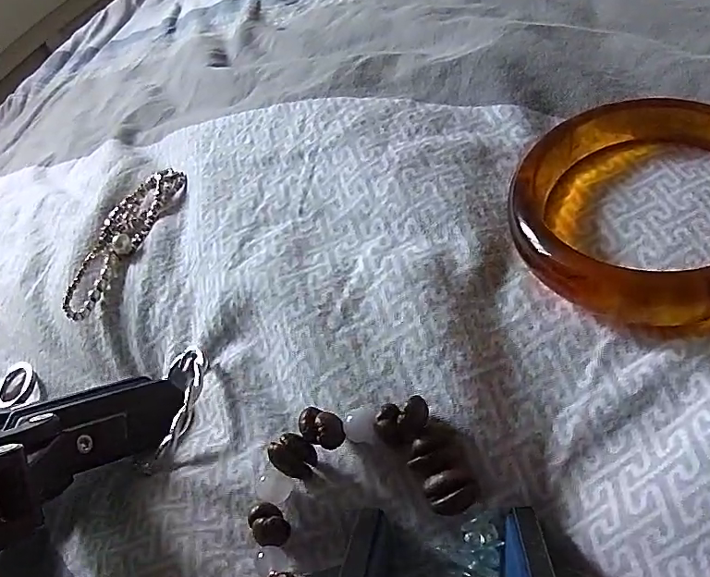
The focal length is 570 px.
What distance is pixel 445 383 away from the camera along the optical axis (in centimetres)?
11.6

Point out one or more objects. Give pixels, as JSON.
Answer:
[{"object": "twisted bangle", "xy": [189, 374]}, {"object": "amber bangle", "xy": [660, 213]}]

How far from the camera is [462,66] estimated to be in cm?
19.1

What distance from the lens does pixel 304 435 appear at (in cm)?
11.8

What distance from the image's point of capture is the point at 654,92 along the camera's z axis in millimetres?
153

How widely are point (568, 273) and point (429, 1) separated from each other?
22.0 cm

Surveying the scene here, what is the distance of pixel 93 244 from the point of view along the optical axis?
22.9 cm

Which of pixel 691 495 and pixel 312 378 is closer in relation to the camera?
pixel 691 495

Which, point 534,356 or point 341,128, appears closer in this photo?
point 534,356

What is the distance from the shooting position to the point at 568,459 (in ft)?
0.311

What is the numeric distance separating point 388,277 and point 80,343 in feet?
0.384

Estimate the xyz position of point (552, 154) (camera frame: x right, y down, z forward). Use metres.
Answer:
(0.051, -0.037, 0.144)

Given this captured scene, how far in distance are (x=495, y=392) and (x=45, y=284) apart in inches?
8.18

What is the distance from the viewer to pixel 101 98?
45.9 cm

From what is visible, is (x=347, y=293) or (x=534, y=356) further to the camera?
(x=347, y=293)

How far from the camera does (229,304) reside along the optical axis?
16.1 cm

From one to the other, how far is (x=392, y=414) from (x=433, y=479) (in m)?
0.016

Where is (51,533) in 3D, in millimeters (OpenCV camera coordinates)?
(-89, 64, 135)
